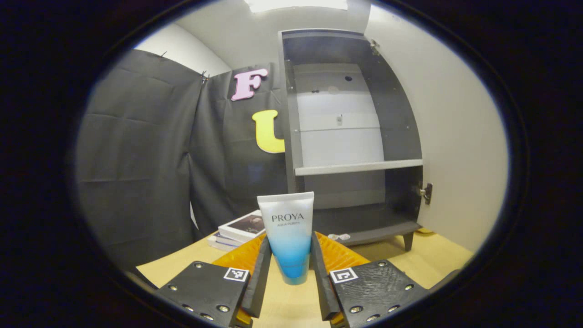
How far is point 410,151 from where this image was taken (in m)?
0.342

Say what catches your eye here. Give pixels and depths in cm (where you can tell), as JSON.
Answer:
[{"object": "books", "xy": [239, 226], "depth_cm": 47.8}, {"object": "tube", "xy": [286, 237], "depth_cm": 12.0}, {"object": "table", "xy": [437, 259]}, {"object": "cabinet", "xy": [401, 136], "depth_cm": 39.0}]

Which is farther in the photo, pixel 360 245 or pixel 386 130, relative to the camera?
pixel 386 130

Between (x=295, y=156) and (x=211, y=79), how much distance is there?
1.352 m

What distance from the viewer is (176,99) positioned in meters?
0.736

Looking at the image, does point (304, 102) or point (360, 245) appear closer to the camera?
point (360, 245)

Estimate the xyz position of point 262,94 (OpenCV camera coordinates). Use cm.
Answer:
(-20.6, -59.0, 93.5)

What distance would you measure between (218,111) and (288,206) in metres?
1.112

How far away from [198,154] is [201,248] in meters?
0.757

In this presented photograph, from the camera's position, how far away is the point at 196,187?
91.3 cm

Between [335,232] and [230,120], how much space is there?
987 mm

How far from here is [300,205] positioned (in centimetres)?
12.5

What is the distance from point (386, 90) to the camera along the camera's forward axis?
1.314 ft

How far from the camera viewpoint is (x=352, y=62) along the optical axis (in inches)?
22.45

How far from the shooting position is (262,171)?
878 mm

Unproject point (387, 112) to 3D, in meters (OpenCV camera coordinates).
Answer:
(0.389, -0.239, 0.449)

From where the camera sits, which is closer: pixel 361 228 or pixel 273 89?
pixel 361 228

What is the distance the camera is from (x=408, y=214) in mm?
332
